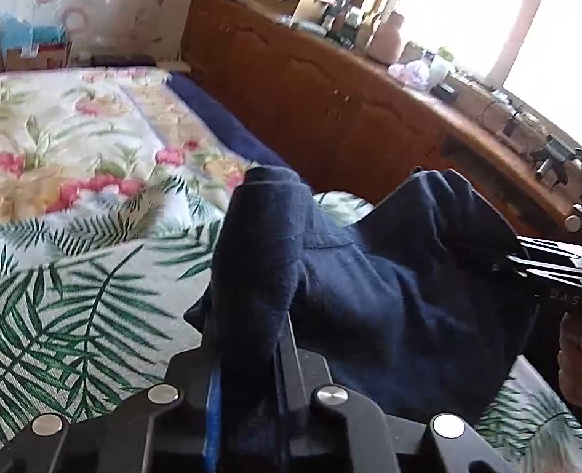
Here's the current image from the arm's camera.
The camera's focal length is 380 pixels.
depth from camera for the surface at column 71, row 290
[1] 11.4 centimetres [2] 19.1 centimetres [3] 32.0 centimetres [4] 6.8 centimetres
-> 2
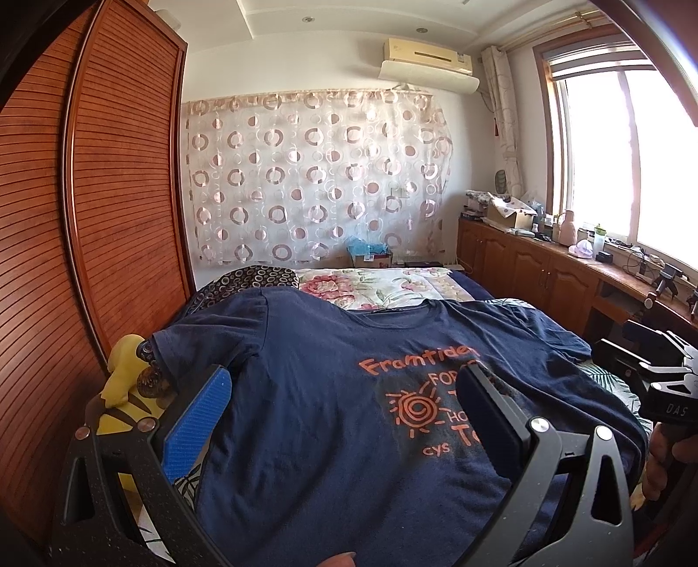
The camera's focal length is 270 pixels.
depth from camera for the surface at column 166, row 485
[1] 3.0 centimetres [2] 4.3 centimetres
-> 2
